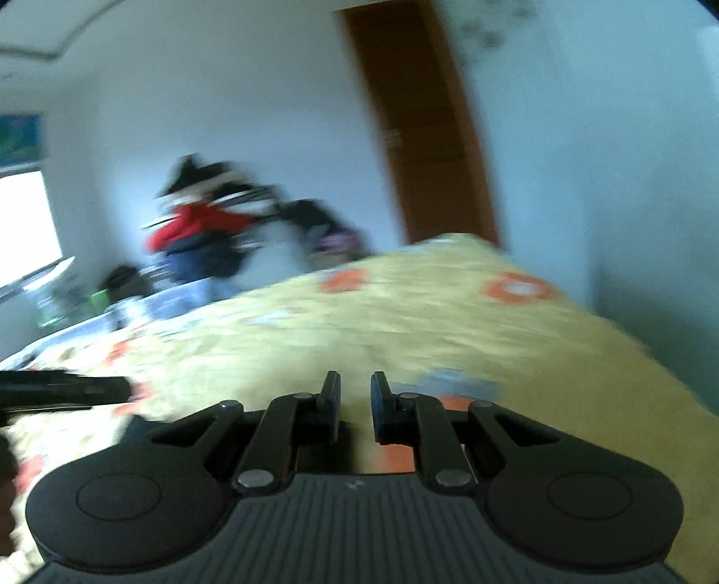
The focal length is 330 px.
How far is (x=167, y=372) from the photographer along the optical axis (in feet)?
1.57

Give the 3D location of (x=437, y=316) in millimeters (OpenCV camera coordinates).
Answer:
(98, 15, 410)

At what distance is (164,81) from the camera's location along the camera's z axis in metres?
2.00

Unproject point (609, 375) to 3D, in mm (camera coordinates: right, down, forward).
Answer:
(210, 60, 221)

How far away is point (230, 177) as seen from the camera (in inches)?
85.11

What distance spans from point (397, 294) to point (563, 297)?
23.9cm

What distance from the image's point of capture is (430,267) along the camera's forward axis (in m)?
0.57

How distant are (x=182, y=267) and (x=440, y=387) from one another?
1830 millimetres

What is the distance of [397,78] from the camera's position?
6.789 ft

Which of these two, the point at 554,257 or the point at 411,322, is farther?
the point at 554,257

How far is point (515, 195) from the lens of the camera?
45.21 inches

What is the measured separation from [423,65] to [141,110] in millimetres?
2327

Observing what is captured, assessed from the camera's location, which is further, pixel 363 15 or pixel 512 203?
pixel 363 15

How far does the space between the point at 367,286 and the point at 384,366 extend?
0.24 metres

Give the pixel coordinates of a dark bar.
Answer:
[63, 389]

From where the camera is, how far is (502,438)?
0.07 metres

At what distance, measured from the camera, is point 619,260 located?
0.60 metres
